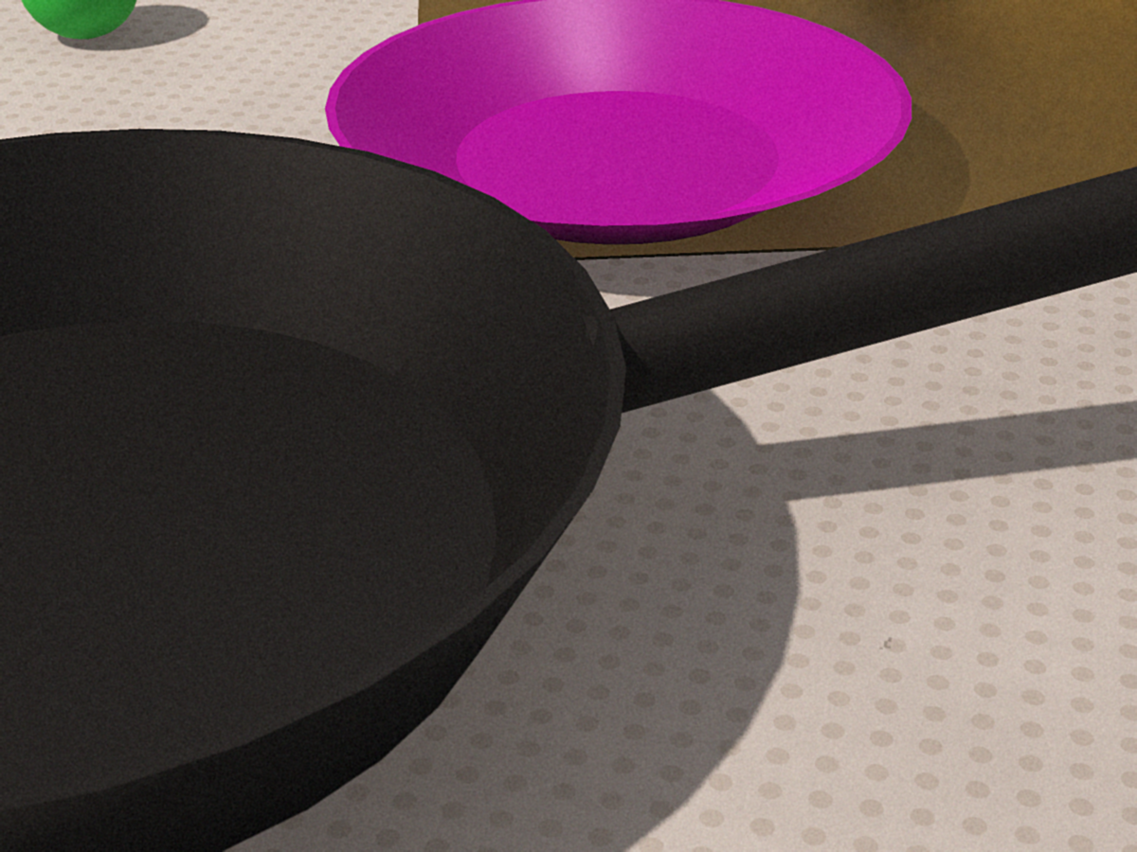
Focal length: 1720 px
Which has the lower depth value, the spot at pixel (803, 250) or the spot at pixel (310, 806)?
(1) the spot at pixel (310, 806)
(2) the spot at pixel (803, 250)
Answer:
(1) the spot at pixel (310, 806)
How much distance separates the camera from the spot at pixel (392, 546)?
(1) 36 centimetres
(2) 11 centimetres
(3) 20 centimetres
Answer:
(1) 36 centimetres
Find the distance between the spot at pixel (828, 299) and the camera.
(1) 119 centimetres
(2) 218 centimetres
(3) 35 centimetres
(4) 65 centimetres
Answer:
(3) 35 centimetres
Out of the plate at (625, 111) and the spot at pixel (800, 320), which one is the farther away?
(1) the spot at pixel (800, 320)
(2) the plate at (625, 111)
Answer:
(2) the plate at (625, 111)
